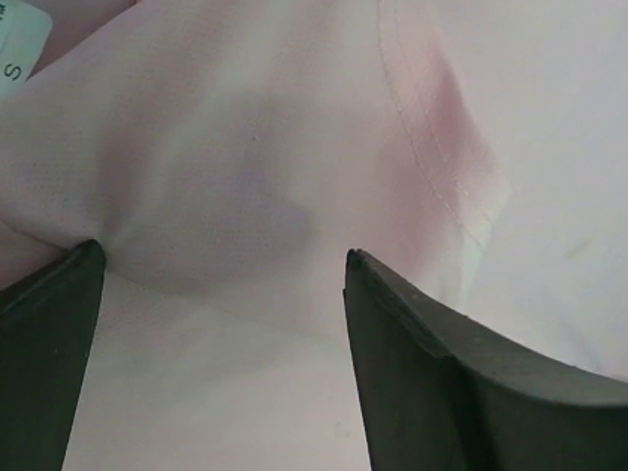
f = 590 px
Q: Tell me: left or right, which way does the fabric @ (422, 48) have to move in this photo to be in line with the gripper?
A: left
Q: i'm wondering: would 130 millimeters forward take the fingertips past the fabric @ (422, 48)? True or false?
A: True
